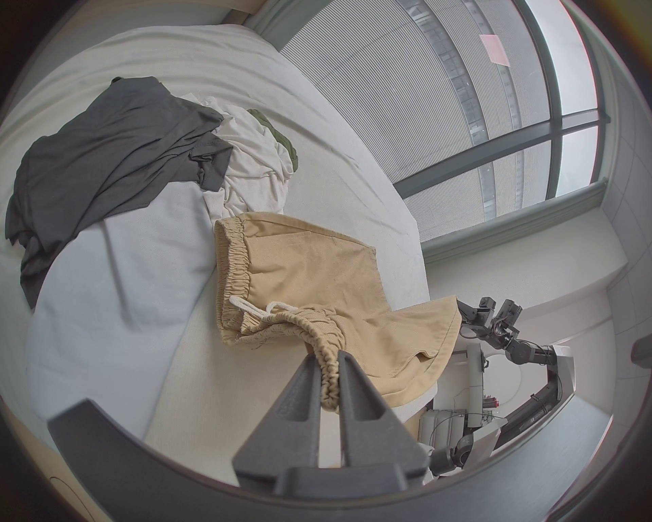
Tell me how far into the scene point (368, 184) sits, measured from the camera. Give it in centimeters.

73.9 centimeters

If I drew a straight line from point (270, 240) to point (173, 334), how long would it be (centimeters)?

17.9 centimeters

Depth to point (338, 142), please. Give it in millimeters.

627 millimeters

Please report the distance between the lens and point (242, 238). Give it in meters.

0.207 meters

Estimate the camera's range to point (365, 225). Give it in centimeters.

58.2 centimeters

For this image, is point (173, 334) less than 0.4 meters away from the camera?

yes

